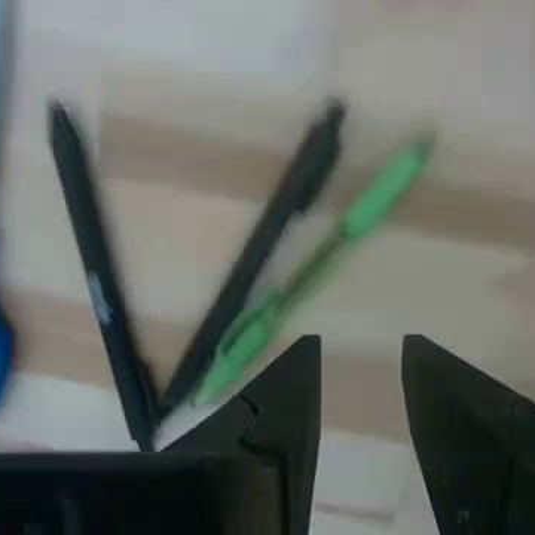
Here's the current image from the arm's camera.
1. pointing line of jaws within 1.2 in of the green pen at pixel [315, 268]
yes
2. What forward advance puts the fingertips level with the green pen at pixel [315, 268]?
The green pen at pixel [315, 268]: 0.08 m.
